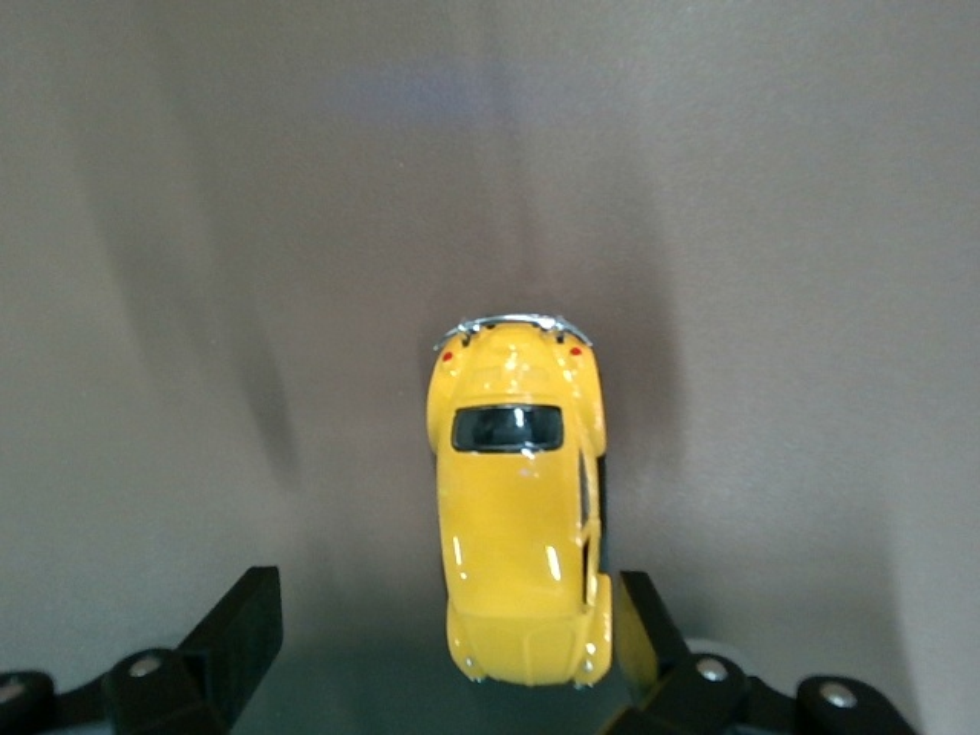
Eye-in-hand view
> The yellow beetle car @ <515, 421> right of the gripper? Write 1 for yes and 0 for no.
1
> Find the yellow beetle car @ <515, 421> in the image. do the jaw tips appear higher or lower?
lower
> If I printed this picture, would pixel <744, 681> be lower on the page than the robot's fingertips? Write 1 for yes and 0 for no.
1
